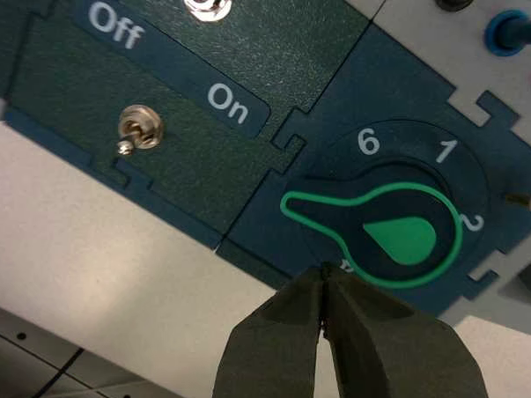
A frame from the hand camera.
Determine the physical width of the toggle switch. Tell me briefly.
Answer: Close to 16 mm.
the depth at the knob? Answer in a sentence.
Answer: Its depth is about 129 mm.
